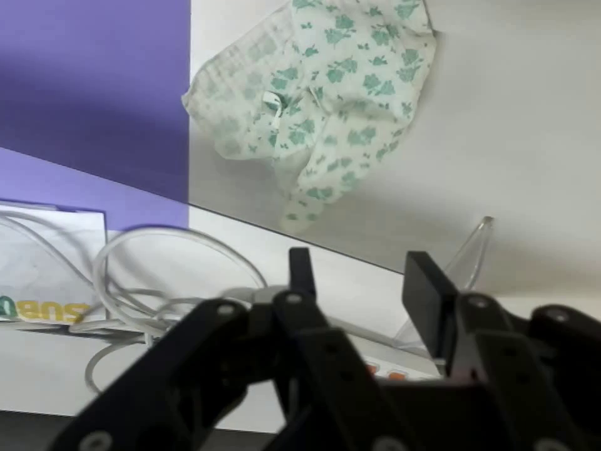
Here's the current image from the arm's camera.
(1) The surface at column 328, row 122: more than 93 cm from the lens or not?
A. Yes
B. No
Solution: B
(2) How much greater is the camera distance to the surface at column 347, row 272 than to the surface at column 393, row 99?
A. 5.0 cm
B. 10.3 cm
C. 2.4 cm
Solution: B
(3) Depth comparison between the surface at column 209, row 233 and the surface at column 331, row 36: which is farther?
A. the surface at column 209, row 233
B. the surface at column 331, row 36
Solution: A
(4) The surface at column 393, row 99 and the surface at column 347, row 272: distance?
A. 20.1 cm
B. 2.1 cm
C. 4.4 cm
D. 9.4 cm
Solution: A
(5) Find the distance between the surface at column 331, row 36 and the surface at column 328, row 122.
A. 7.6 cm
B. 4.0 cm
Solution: A
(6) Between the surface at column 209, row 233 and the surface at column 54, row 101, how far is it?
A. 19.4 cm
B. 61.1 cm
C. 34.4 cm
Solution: A
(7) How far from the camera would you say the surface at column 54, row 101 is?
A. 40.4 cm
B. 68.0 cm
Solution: A
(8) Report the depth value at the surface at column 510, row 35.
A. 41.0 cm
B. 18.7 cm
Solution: A
